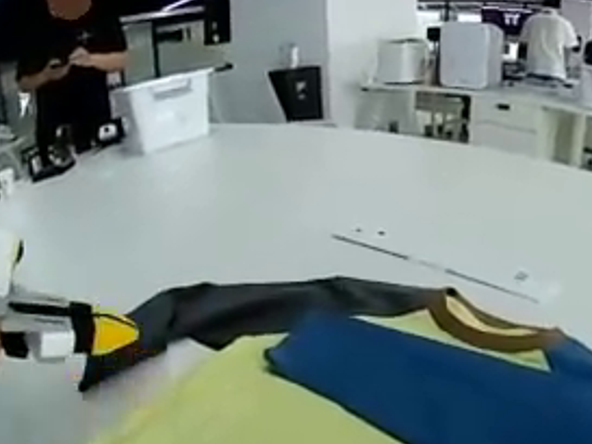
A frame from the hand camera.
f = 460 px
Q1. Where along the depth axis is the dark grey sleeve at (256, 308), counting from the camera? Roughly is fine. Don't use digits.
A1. Four hundred fifty-five millimetres

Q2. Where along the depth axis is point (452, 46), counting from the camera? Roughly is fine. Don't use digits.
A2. Two thousand two hundred sixty-five millimetres

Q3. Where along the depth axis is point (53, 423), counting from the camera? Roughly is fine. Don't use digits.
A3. Three hundred thirty-nine millimetres

